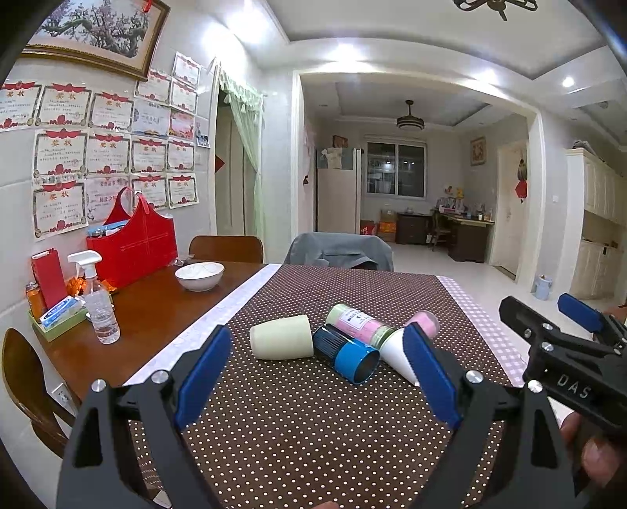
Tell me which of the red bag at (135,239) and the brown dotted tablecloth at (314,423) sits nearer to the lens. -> Should be the brown dotted tablecloth.
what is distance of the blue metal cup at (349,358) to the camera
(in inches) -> It's 13.5 in away.
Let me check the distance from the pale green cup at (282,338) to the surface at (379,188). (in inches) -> Estimated: 196.3 in.
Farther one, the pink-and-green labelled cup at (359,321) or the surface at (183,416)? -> The pink-and-green labelled cup at (359,321) is further away.
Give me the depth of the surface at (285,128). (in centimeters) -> 227.2 cm or so.
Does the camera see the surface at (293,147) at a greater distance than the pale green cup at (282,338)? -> Yes.
